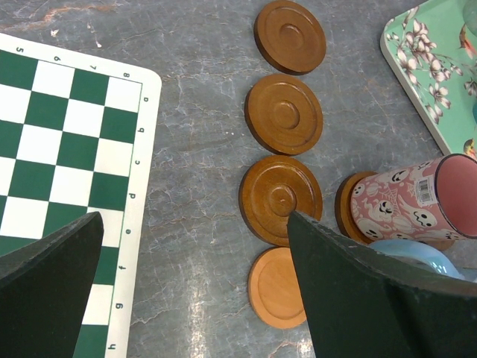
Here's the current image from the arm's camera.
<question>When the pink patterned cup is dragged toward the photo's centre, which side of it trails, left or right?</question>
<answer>right</answer>
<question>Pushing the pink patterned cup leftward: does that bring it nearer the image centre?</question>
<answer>yes</answer>
